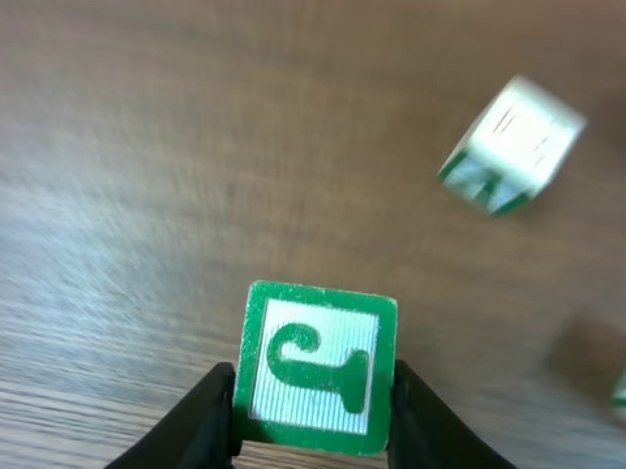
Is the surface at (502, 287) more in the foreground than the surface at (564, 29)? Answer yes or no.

yes

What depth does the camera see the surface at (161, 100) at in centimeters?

around 17.3 cm

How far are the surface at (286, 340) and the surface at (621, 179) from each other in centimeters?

around 17.0 cm

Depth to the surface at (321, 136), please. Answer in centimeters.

around 17.4 cm

